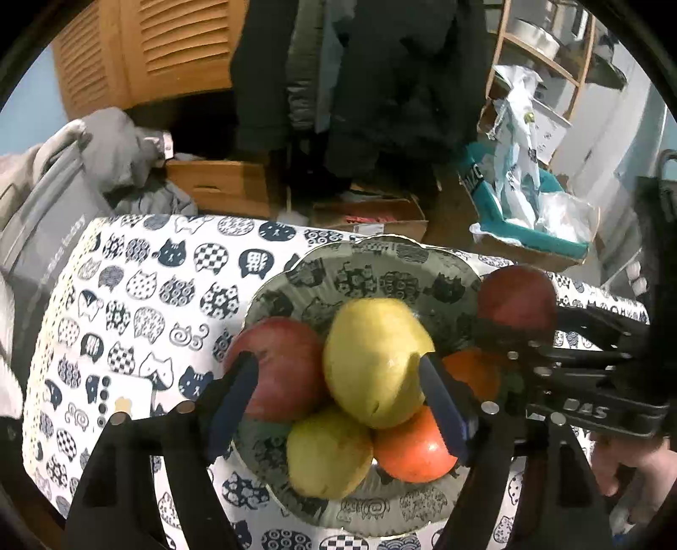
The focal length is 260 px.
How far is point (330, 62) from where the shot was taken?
0.29 meters

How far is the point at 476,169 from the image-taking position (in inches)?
16.77

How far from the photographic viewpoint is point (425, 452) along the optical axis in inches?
5.42

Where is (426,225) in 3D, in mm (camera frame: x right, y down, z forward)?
(228, -153, 619)

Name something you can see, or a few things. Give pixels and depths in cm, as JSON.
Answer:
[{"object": "bowl", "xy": [383, 262], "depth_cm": 26.3}, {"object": "pear", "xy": [375, 360], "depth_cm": 12.6}]

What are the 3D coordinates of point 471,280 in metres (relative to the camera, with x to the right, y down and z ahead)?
(0.129, -0.005, 0.225)

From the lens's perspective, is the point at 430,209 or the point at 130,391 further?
the point at 430,209

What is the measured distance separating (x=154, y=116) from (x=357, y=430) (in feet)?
2.97

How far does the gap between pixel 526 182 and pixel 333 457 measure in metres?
0.57

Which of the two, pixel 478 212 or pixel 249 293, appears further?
pixel 478 212

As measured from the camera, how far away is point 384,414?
0.13 m

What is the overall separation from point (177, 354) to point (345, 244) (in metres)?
0.20

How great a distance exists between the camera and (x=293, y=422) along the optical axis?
0.16 m

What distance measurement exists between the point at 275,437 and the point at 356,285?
0.16 m

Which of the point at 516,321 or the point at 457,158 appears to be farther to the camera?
the point at 457,158

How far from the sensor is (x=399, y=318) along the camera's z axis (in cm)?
14.0

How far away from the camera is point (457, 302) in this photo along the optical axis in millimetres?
251

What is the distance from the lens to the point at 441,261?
0.25 meters
